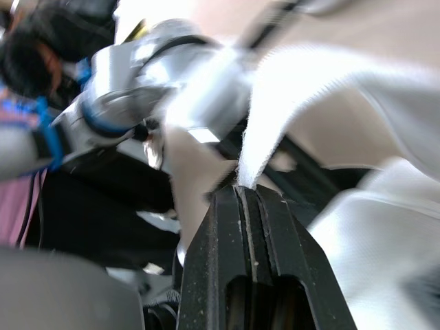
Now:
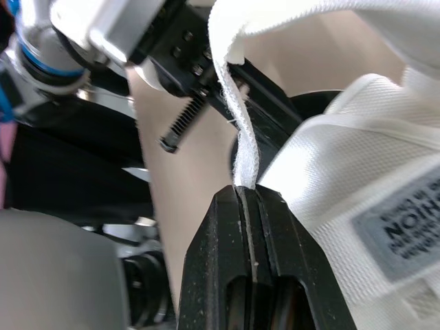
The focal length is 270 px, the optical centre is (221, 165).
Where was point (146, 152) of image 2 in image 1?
[179, 204]
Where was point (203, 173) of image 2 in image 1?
hidden
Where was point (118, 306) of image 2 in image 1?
out of view
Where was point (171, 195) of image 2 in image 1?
hidden
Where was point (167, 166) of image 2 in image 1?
[200, 219]
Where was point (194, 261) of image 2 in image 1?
on the gripper
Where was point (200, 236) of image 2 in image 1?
on the gripper
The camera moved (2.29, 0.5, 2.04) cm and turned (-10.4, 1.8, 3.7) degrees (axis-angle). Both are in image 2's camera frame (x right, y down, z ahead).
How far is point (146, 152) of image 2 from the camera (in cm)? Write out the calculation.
Same point in image 1: (179, 204)
Lens distortion: small
Corrected for the turn = (179, 204) rotated by (10.4, -1.8, -3.7) degrees = (172, 158)
Shift in x = 172 - 146 = 26 px
Pixels from centre = 172 - 221 = -49 px
Depth = (focal length * move right - pixels from centre * move ahead) / shift = (270 * 2.29 - (-49) * 2.04) / 26 = (618.3 - (-99.96)) / 26 = 718.26 / 26 = 27.6 cm
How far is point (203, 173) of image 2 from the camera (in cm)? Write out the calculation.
Same point in image 1: hidden, so can't triangulate
Depth: about 21.8 cm
